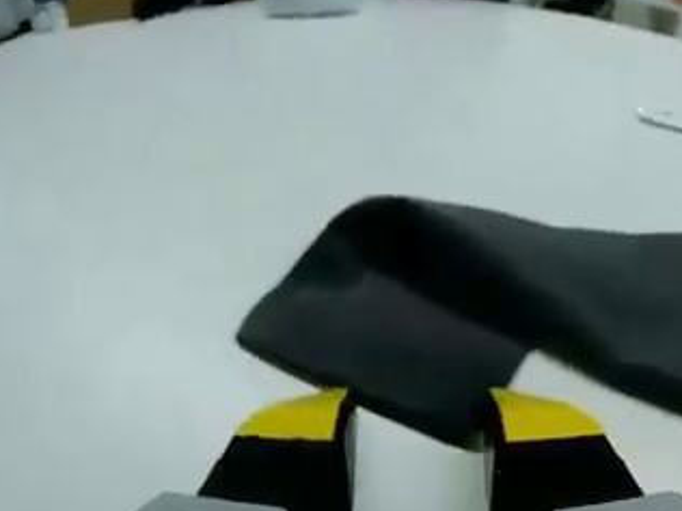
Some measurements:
Tell me how far into the scene pixel column 501, row 119 sits, measured from the camera.
1) 30.5 cm
2) 15.8 cm
1)

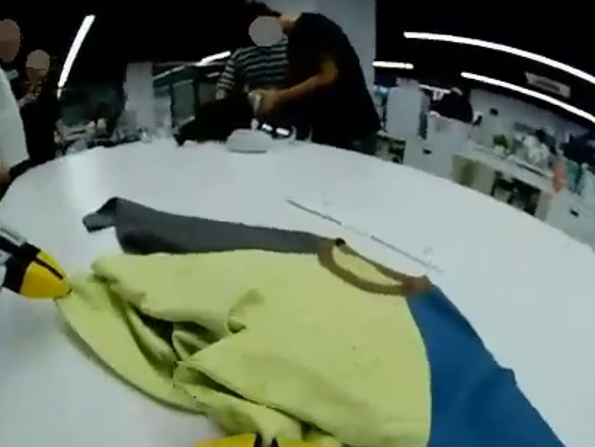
Tell me how far into the scene pixel column 304, row 318 sits, measured from the camera.
1) 46.1 cm
2) 32.8 cm
3) 64.8 cm
4) 23.3 cm
4)

